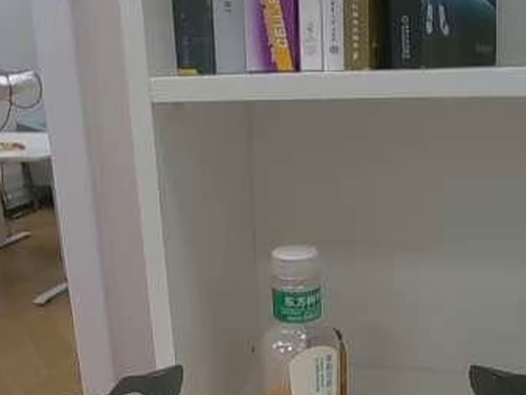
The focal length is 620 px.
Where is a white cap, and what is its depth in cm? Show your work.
Position in the image: (295, 263)
Opposite edges: (270, 263), (319, 263)
Size in the image = 319 - 270 = 49 px
Physical size: about 3.9 cm
Distance = focal length * physical size / size in the image = 620 * 3.9 / 49 = 49.3 cm
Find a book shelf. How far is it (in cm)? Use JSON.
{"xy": [467, 81], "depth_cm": 39.7}
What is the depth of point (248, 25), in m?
0.49
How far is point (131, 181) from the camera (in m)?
0.74
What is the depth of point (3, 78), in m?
2.88
